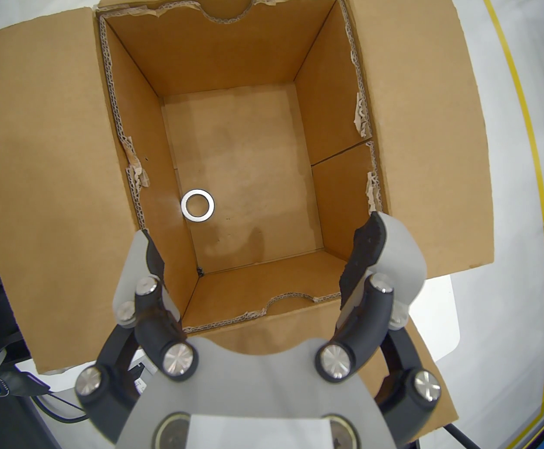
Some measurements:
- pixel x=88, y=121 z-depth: 0.15m
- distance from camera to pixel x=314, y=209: 0.36m
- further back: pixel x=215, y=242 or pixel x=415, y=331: pixel x=215, y=242
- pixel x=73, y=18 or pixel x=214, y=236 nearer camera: pixel x=73, y=18
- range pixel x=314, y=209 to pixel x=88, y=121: 0.31m
